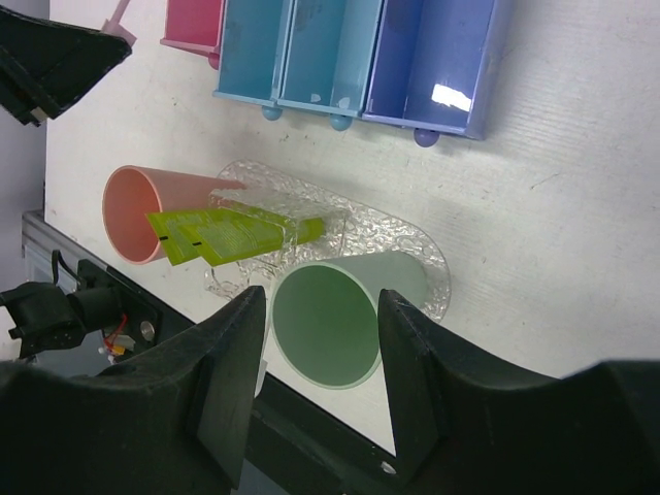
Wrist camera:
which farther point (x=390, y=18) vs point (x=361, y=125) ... point (x=361, y=125)
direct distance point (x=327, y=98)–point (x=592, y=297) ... 10.8 inches
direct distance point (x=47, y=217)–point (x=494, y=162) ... 28.7 inches
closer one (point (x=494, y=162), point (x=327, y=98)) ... point (x=494, y=162)
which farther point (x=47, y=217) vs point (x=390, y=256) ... point (x=47, y=217)
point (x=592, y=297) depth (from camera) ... 11.7 inches
